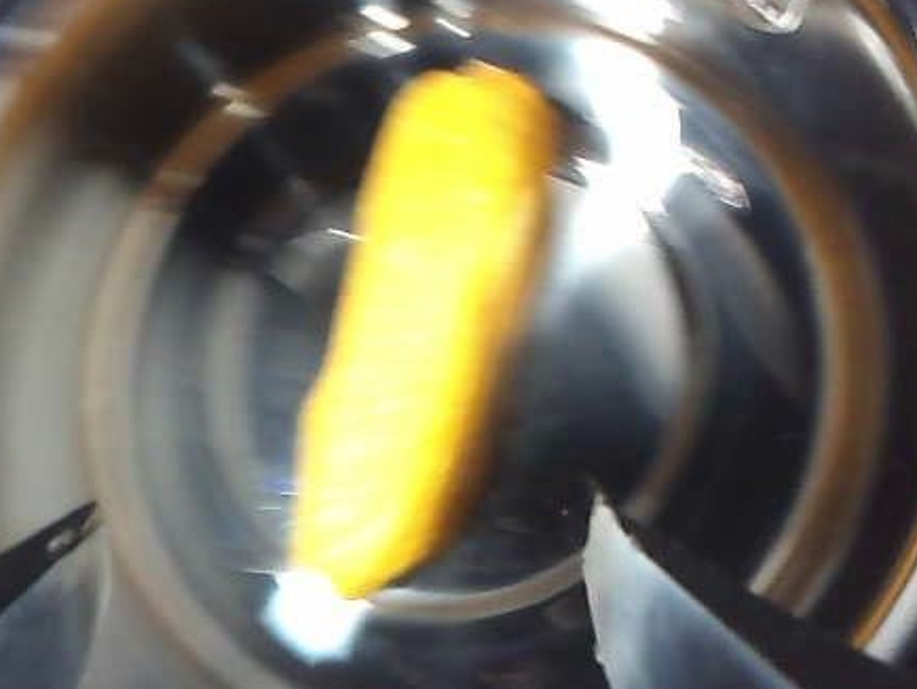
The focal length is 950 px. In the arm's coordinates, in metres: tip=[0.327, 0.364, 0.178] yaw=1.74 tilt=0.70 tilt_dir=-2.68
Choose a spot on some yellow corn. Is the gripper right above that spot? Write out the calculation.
Yellow corn: pixel (421, 332)
Going straight down, the gripper lands at: (424, 563)
Error right in the picture ≈ 0.001 m
Error up in the picture ≈ 0.048 m
Picture right, in the arm's axes = (cos(yaw), sin(yaw)) = (cos(1.74), sin(1.74)) = (-0.168, 0.986)
Picture up, in the arm's axes = (-sin(yaw), cos(yaw)) = (-0.986, -0.168)
Move = error right · picture right + error up · picture up = 0.001 · (-0.168, 0.986) + 0.048 · (-0.986, -0.168) = (-0.047, -0.007) m
Target = tip + move = (0.327, 0.364) + (-0.047, -0.007) = (0.280, 0.357) m
Length of the move = √((-0.047)² + (-0.007)²) = 0.048 m
Lined up (within 0.02 m)? 0.048 ≥ 0.02, so no
